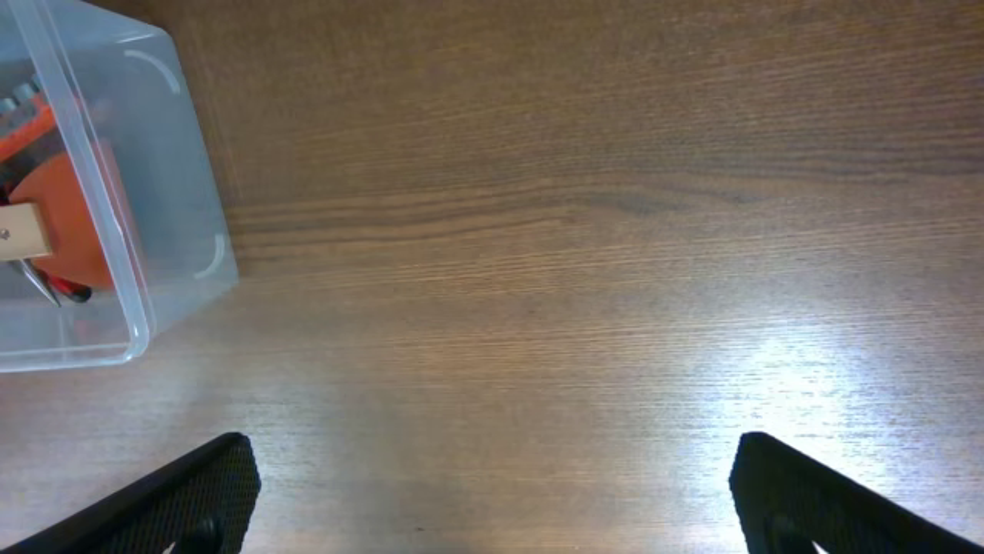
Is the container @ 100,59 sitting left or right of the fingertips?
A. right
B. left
B.
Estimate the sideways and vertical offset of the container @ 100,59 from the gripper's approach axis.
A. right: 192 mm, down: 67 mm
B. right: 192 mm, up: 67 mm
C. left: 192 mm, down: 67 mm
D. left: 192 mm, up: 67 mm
D.
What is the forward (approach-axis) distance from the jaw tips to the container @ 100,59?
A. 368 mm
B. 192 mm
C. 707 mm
B.
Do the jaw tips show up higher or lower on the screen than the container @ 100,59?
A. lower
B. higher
A.
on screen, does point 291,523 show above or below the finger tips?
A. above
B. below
B.
